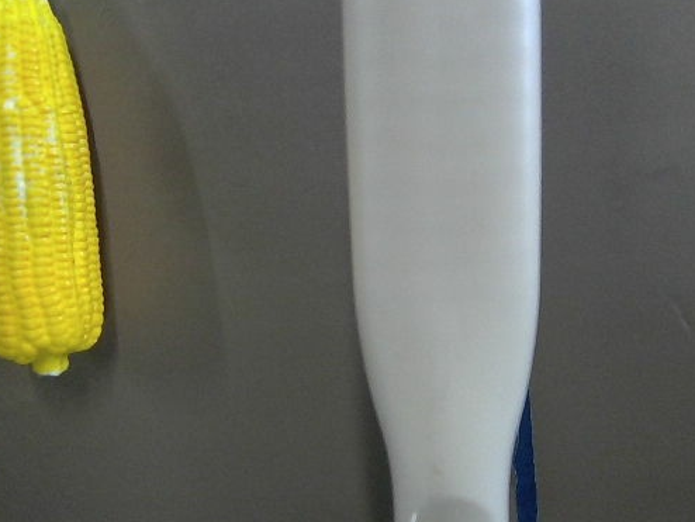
Prompt: which is nearer, the surface at [408, 223] or the surface at [338, 517]
a: the surface at [338, 517] b: the surface at [408, 223]
Response: b

